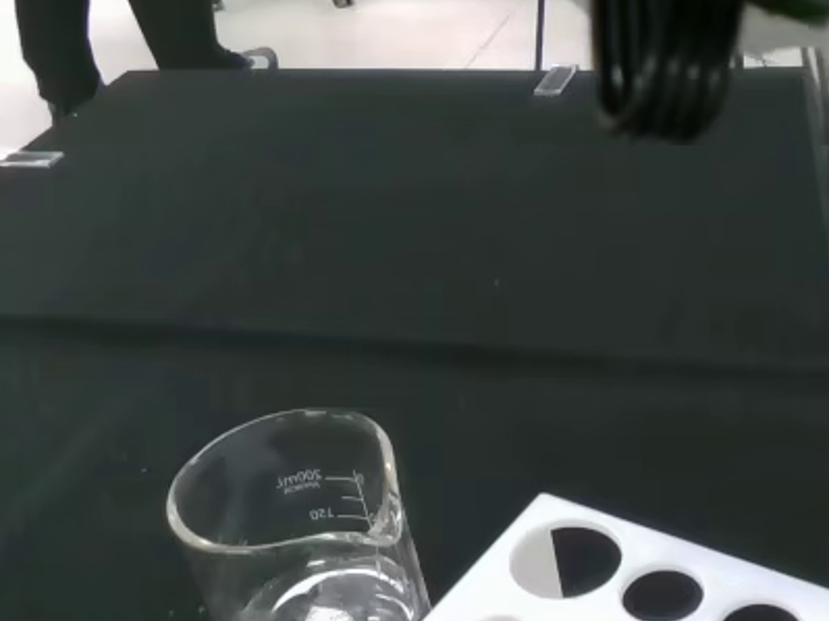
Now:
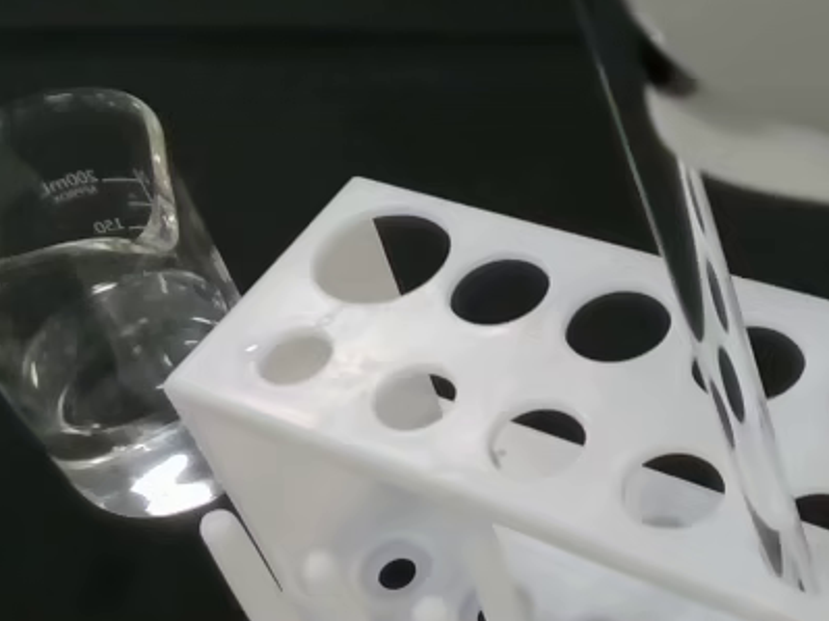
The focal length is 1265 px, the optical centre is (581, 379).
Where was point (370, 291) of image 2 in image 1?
[548, 589]
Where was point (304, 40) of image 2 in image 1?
[461, 356]
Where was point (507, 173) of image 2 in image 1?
[635, 482]
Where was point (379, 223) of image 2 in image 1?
[555, 533]
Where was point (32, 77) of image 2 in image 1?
[229, 373]
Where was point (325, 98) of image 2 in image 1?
[478, 407]
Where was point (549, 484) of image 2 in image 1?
out of view
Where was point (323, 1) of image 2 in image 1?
[477, 323]
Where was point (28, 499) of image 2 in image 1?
out of view
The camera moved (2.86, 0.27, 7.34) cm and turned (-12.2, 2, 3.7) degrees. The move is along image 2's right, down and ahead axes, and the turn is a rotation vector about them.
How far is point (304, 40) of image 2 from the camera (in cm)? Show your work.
Same point in image 1: (461, 356)
Lens distortion: small
Corrected for the turn = (461, 356) rotated by (12.2, -2, -3.7) degrees = (402, 90)
Parallax in x = 402 − 304 = 98 px
Pixels from centre = 402 − 581 = -179 px
Depth = (focal length × move right − pixels from centre × move ahead) ÷ parallax = (1265 × 2.86 − (-179) × 7.34) ÷ 98 = (3617.9 − (-1313.86)) ÷ 98 = 4931.76 ÷ 98 = 50.3 cm
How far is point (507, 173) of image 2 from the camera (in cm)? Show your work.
Same point in image 1: (635, 482)
Lens distortion: small
Corrected for the turn = (635, 482) rotated by (12.2, -2, -3.7) degrees = (589, 209)
Parallax in x = 589 − 507 = 82 px
Pixels from centre = 589 − 581 = 8 px
Depth = (focal length × move right − pixels from centre × move ahead) ÷ parallax = (1265 × 2.86 − 8 × 7.34) ÷ 82 = (3617.9 − 58.72) ÷ 82 = 3559.18 ÷ 82 = 43.4 cm
